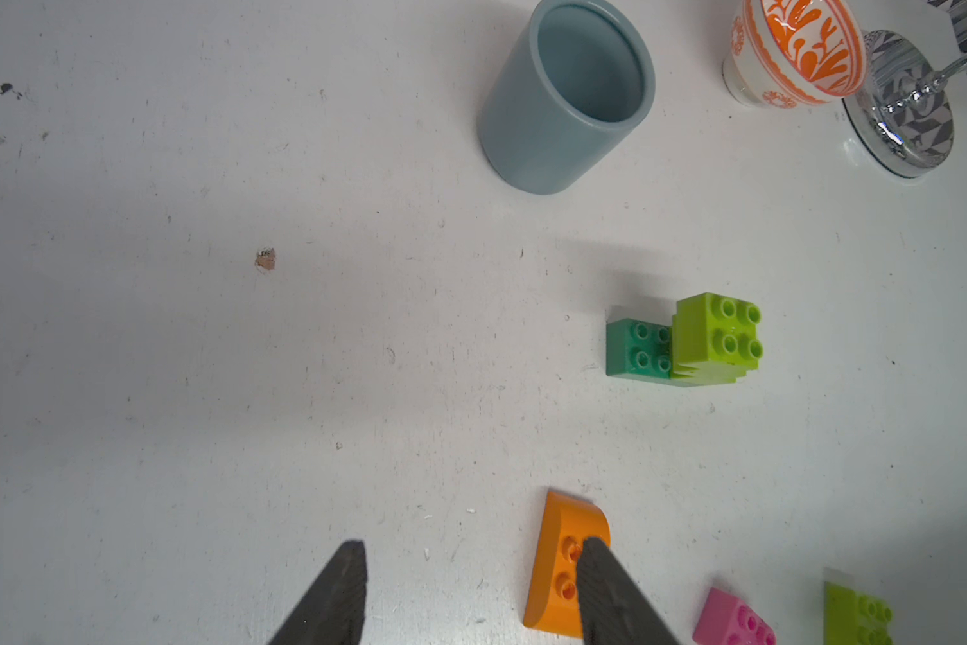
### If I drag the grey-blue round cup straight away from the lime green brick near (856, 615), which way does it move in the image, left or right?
left

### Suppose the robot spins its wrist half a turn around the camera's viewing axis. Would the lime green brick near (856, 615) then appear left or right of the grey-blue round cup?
left

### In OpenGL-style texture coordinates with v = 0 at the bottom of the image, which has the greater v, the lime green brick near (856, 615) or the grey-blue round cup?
the grey-blue round cup

